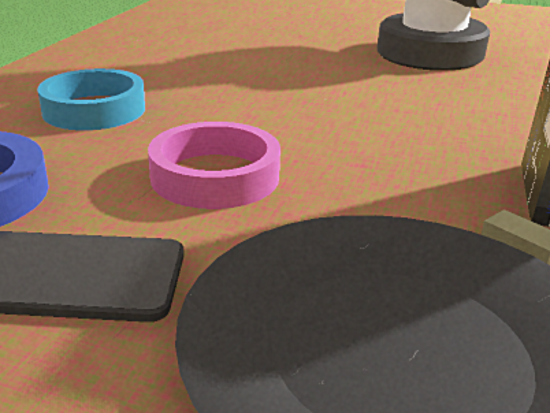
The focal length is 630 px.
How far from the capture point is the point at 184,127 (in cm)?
48.2

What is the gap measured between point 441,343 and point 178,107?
35.7 centimetres

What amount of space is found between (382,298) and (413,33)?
42.5 centimetres

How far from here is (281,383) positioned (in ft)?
0.93

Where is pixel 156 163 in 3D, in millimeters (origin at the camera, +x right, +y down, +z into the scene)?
(-81, -29, 428)

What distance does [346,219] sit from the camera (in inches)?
15.35

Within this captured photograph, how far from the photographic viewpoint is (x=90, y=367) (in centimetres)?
29.2

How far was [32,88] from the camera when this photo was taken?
61.8 cm

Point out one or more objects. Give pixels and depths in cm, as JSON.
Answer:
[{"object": "block", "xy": [526, 237], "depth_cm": 38.5}, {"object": "plate", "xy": [419, 379], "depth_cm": 29.1}]

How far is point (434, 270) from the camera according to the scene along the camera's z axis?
36.1 cm

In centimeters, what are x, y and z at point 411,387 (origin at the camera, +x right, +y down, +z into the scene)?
(6.1, 8.1, 28.6)

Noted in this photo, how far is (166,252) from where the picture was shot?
0.36 meters

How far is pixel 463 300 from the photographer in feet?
1.13
